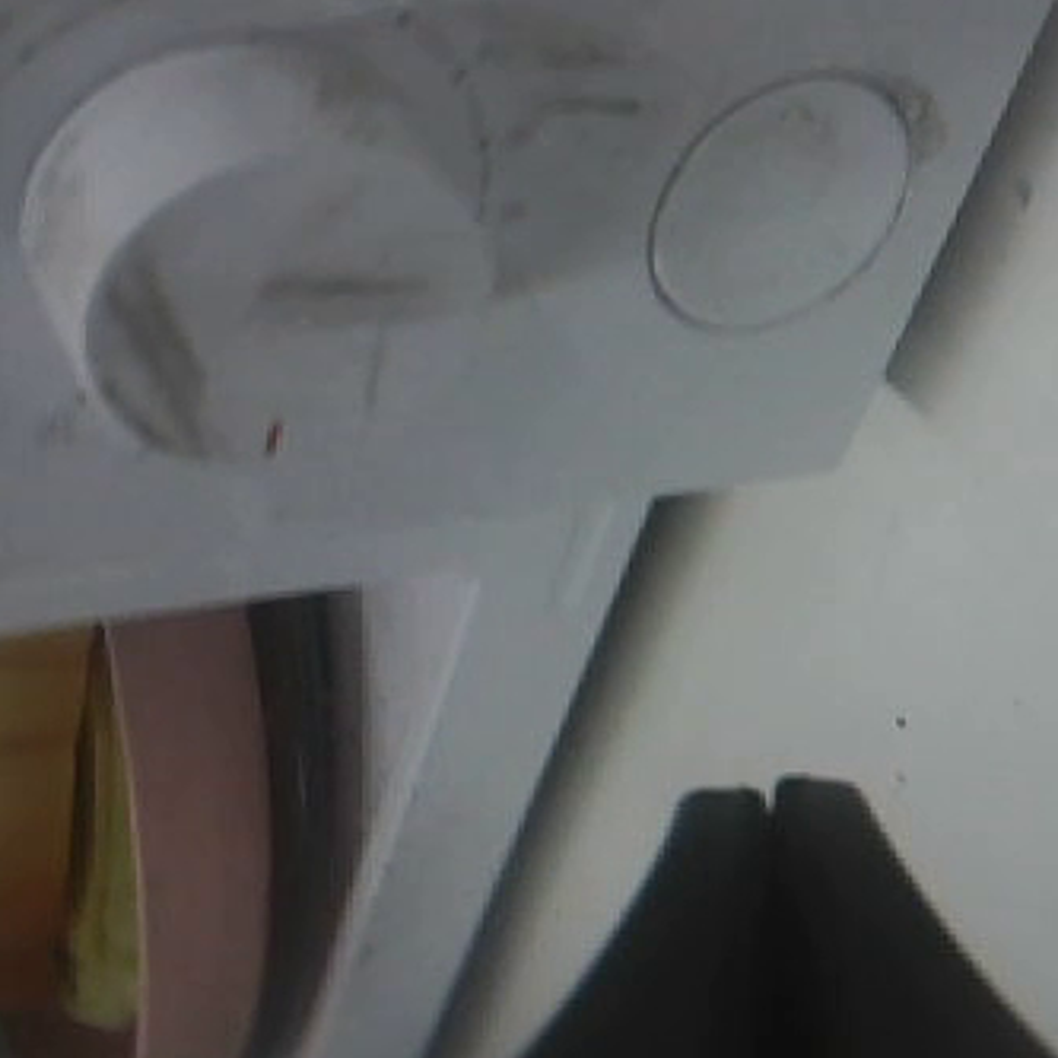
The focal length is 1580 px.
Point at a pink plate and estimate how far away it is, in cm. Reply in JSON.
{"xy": [163, 678], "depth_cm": 29.0}
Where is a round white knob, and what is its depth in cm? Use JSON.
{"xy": [246, 204], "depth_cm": 12.8}
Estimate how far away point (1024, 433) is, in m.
0.22
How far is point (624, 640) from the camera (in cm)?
31.1
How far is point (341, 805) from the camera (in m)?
0.32
